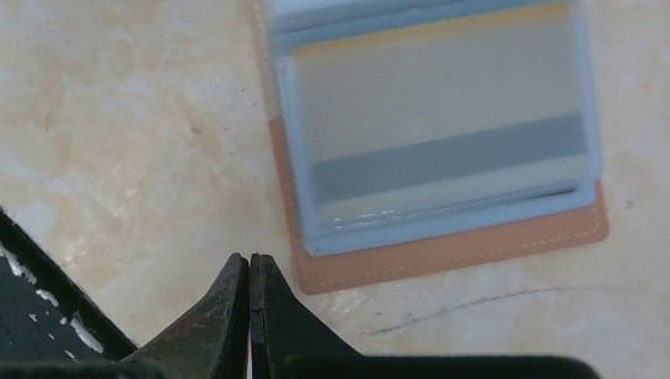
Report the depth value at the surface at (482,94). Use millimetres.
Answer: 168 mm
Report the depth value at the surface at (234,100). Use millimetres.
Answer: 170 mm
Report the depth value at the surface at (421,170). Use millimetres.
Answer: 168 mm
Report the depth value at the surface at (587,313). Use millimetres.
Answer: 195 mm
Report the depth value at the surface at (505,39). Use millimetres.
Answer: 168 mm
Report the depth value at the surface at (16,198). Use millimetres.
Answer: 161 mm
